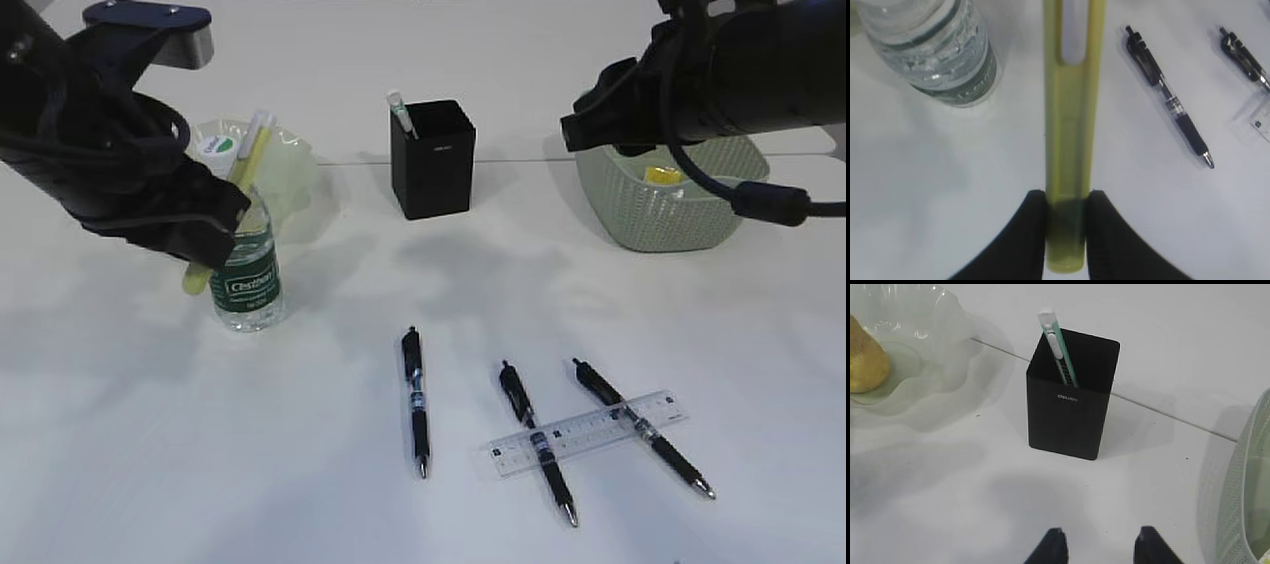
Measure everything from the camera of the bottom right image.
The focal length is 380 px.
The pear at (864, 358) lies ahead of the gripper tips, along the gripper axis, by 30.8 centimeters.
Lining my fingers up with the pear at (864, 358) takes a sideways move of 23.2 centimeters left.
